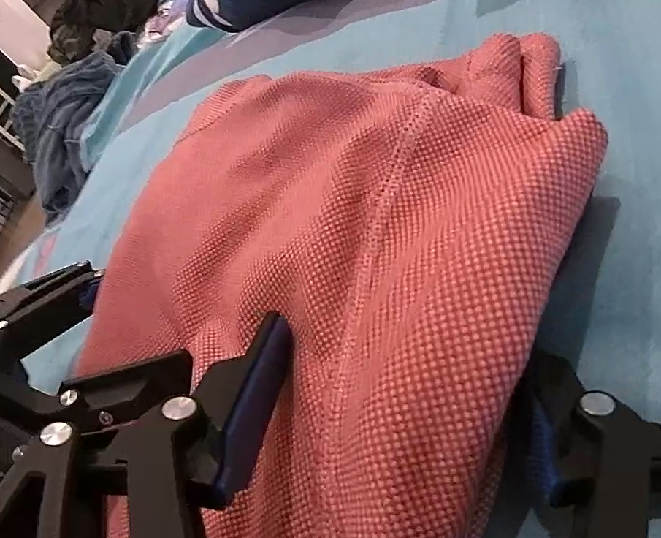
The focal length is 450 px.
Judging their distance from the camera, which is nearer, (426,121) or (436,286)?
(436,286)

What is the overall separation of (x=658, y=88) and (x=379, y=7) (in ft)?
0.554

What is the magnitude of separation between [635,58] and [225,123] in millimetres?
164

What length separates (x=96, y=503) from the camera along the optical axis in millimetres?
69

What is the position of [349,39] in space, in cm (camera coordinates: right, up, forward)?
(0.8, 12.3, 21.8)

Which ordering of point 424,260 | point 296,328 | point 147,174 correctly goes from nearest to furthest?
point 424,260, point 296,328, point 147,174

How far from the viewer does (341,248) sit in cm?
11.9

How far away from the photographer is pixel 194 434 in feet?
0.259

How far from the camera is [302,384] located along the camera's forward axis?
0.111 meters

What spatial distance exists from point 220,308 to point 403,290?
0.069 meters

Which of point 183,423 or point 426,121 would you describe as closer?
point 183,423

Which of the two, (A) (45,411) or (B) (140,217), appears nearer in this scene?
(A) (45,411)

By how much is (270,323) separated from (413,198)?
0.164 feet

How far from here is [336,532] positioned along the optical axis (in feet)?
0.275

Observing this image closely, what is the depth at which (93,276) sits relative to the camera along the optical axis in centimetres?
20.6

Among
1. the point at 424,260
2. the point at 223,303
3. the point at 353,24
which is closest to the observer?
the point at 424,260

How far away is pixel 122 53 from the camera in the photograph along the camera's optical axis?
98.3 cm

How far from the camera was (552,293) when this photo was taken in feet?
0.328

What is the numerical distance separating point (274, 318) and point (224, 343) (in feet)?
0.085

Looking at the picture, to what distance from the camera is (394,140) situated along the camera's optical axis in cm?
12.5

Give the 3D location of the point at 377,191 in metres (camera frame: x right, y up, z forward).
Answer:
(0.013, 0.021, 0.121)

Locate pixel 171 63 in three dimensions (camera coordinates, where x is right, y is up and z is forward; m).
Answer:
(-0.279, 0.331, 0.664)
